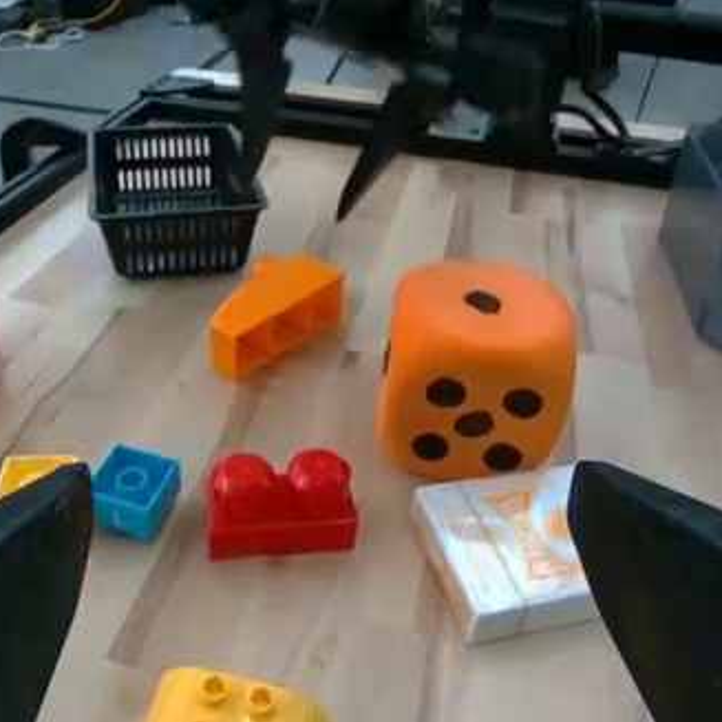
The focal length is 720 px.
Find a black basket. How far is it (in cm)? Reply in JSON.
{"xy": [186, 235], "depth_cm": 46.2}
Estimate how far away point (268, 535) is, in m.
0.299
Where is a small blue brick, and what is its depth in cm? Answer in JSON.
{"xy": [137, 473], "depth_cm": 31.5}
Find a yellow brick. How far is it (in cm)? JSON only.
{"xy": [219, 714], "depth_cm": 23.2}
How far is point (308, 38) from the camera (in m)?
0.384
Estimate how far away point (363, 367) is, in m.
0.414
